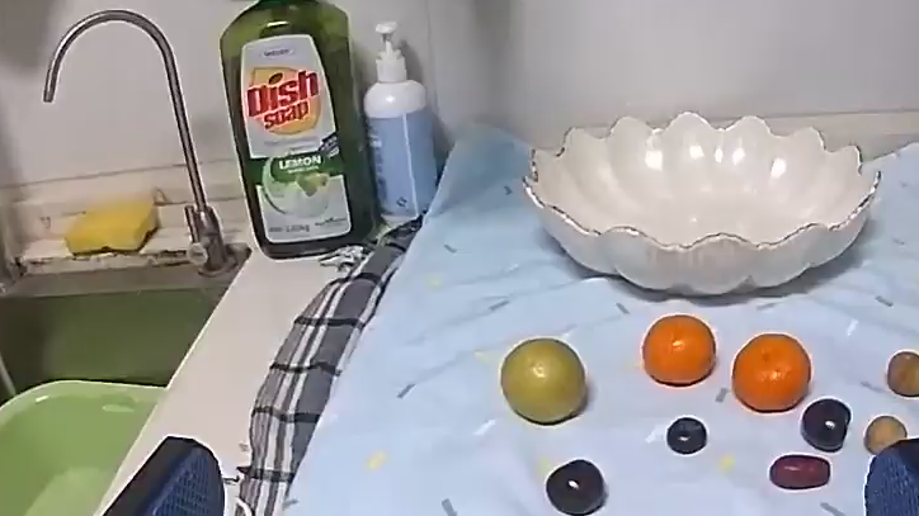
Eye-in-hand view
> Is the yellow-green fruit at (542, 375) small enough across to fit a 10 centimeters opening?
Yes.
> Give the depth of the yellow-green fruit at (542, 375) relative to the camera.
42.9 centimeters.
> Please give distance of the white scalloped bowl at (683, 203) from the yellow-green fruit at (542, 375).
31.9 centimeters.
